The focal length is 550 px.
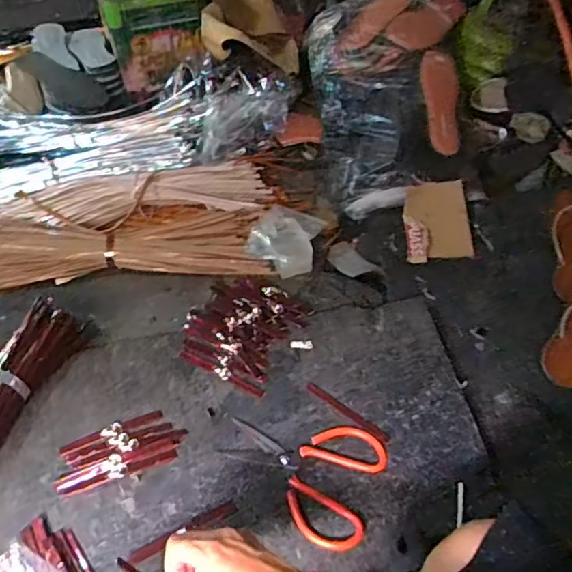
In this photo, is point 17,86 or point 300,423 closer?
point 300,423

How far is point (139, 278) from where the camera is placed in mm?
954

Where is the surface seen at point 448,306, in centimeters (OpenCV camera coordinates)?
(27.7, 3.5, 92.8)

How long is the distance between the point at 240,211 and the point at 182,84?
36.1 centimetres

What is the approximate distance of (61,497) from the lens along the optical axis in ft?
2.259

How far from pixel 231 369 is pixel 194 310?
127 mm

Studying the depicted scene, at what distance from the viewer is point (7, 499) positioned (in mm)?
694

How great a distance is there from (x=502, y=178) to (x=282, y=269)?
549mm

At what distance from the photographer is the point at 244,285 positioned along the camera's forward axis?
914mm

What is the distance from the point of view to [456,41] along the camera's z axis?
1168 millimetres

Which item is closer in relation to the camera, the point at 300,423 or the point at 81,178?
the point at 300,423

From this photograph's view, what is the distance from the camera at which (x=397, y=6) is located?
1071 mm

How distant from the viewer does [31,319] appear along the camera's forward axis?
78.0 cm

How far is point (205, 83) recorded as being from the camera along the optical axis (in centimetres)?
113.2

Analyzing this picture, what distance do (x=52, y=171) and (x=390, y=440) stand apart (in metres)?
0.806

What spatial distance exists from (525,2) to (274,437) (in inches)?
37.93

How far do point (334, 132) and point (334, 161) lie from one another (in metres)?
0.059

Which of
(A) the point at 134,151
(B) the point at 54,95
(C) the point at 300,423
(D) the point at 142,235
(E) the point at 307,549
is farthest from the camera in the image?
(B) the point at 54,95

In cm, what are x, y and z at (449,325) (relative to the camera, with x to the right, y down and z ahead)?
(26.7, 6.4, 89.0)

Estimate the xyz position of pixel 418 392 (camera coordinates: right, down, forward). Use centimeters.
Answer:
(19.0, 15.3, 78.1)

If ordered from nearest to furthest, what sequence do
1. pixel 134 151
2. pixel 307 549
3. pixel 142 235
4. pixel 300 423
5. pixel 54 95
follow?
pixel 307 549 < pixel 300 423 < pixel 142 235 < pixel 134 151 < pixel 54 95

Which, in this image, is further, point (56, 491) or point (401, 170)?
point (401, 170)

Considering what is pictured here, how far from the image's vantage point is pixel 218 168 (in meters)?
1.033
